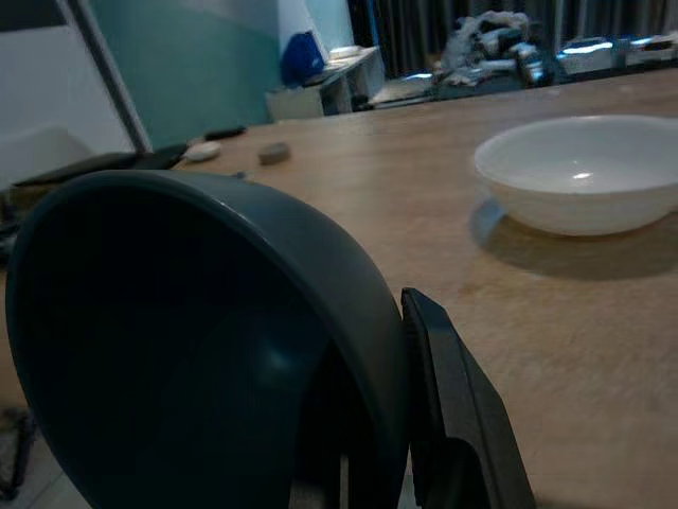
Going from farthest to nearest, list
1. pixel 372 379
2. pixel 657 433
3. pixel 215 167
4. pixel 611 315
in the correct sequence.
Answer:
pixel 215 167
pixel 611 315
pixel 657 433
pixel 372 379

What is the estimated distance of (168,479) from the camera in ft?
0.392

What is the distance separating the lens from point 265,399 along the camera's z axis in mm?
142

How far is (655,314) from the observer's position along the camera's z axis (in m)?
0.212

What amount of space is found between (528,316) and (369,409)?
0.192 metres

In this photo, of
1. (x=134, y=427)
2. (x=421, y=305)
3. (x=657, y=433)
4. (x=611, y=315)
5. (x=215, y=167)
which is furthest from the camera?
(x=215, y=167)

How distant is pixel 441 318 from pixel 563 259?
210 millimetres

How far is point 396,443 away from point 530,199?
0.225 metres

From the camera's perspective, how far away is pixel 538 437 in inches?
6.70

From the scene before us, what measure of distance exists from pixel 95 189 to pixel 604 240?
0.279m

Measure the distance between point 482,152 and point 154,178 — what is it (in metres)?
0.288

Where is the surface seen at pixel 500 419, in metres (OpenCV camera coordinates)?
(0.026, 0.027, 0.069)

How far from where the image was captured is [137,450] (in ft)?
0.394

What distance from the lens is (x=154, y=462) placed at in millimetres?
121

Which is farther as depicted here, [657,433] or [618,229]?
[618,229]

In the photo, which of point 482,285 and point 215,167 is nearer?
point 482,285

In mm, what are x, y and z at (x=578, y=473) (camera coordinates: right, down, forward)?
(87, 80, 155)

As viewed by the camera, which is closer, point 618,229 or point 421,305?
point 421,305

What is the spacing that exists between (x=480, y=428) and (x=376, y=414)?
0.016 meters

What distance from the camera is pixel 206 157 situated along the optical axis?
0.689 metres

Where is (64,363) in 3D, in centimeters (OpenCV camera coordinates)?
(-7.1, 2.9, 11.1)

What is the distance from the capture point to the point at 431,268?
29.0cm

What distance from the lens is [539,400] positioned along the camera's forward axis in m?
0.184
